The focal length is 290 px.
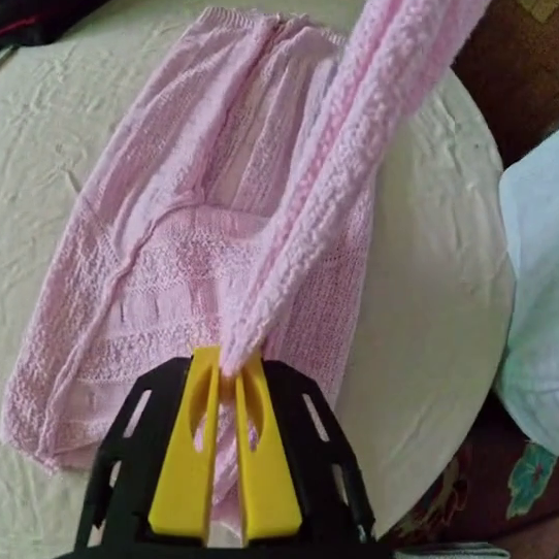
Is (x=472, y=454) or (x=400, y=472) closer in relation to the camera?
(x=400, y=472)

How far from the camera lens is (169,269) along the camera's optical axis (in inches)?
8.10

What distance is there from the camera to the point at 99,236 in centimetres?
21.2

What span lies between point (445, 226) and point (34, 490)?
1.556ft

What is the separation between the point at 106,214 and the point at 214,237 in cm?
10.0

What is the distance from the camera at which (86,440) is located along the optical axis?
0.536 feet

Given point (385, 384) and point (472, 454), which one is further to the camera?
point (472, 454)

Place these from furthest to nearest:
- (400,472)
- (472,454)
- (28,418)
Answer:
(472,454) → (400,472) → (28,418)

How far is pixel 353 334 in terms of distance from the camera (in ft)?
0.752

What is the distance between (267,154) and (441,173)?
0.687 feet

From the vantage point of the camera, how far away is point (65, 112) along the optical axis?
251 millimetres

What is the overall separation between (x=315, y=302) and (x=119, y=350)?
155mm

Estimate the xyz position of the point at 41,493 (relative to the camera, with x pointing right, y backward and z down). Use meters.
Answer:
(-0.202, -0.144, 0.173)

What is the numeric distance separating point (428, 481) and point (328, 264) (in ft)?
0.745

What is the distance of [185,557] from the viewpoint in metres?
0.035

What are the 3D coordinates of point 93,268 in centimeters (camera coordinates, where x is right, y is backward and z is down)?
(-14.7, -20.4, -1.5)

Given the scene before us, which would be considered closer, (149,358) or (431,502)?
(149,358)

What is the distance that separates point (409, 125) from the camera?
0.324 m

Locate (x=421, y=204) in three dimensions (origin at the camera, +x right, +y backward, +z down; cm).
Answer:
(14.7, -28.8, -8.2)

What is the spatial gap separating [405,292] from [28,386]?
0.328m

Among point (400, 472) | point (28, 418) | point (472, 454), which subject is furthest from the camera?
point (472, 454)

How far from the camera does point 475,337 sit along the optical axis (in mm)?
265

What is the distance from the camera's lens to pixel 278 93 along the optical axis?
0.263m
